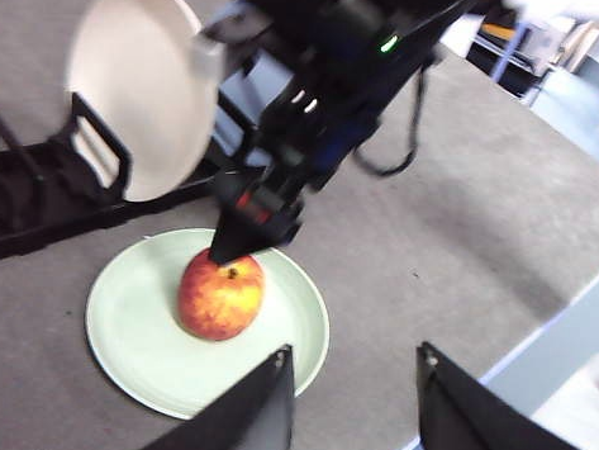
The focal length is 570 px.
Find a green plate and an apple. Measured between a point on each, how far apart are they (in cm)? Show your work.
Green plate: pixel (174, 372), depth ≈ 46.6 cm
Apple: pixel (218, 295), depth ≈ 45.7 cm
Gap across the image ≈ 7.3 cm
Depth gap = 46.6 - 45.7 = 0.9 cm
Distance = sqrt(gap across the image^2 + depth gap^2) = sqrt(7.3^2 + 0.9^2) = 7.4 cm
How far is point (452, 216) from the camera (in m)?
0.744
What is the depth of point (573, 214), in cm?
84.0
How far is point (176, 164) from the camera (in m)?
0.530
